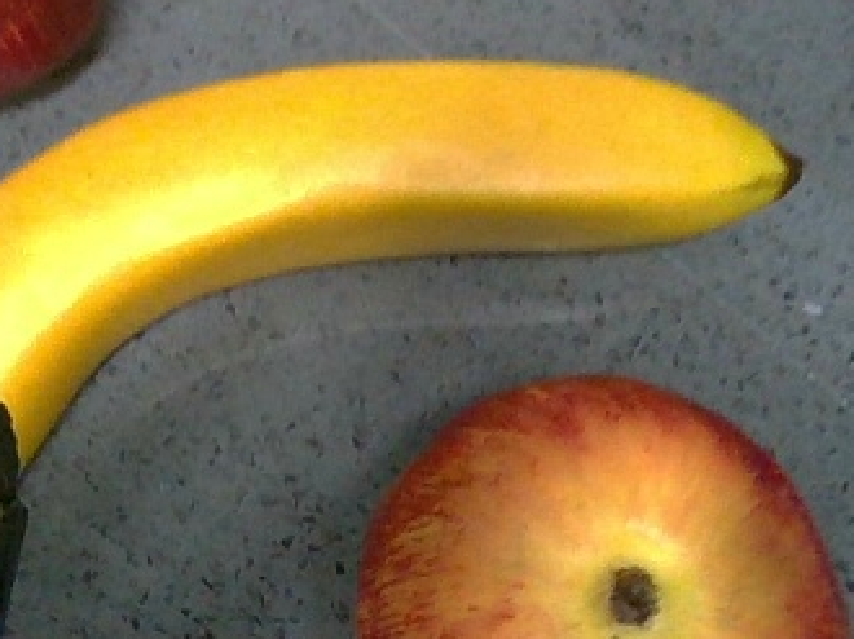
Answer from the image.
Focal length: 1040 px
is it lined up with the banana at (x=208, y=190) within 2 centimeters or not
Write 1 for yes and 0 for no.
0
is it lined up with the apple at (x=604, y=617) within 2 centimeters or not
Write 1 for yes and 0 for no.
0
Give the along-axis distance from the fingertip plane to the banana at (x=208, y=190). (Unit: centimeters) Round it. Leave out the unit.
9
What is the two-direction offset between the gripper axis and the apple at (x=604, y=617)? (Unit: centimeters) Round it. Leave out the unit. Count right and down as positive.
[2, 4]
